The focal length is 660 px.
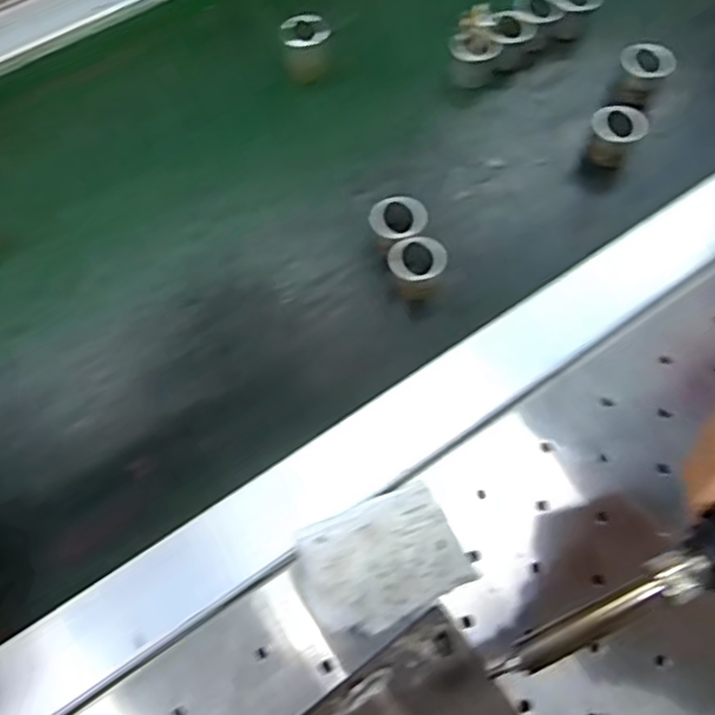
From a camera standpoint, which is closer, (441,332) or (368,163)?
(441,332)

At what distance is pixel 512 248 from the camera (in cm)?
36.0

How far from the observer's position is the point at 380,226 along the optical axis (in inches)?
13.24

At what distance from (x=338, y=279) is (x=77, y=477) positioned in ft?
0.516

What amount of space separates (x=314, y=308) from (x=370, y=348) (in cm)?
3.5

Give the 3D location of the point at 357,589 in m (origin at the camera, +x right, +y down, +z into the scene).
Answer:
(0.000, 0.097, 0.278)

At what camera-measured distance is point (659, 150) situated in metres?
0.385

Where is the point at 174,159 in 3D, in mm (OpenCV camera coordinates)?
(-108, -117, 392)

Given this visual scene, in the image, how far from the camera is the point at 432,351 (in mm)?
341

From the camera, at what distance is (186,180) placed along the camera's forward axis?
0.383 metres

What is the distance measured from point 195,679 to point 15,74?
0.353m

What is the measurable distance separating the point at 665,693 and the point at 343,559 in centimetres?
14.5

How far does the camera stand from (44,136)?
1.266 ft

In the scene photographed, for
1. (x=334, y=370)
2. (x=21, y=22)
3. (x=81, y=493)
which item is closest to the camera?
(x=81, y=493)

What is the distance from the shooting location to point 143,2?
16.65 inches

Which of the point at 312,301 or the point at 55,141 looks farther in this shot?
the point at 55,141

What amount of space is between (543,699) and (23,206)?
0.359 m

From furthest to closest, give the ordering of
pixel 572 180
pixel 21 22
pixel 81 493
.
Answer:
pixel 21 22
pixel 572 180
pixel 81 493

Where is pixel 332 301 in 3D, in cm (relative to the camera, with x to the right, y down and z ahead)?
(-1.3, -2.9, 34.2)

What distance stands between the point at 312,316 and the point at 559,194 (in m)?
0.158

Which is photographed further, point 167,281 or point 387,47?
point 387,47

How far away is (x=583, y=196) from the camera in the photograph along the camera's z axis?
37.7 centimetres

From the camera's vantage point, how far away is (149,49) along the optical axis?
0.405m
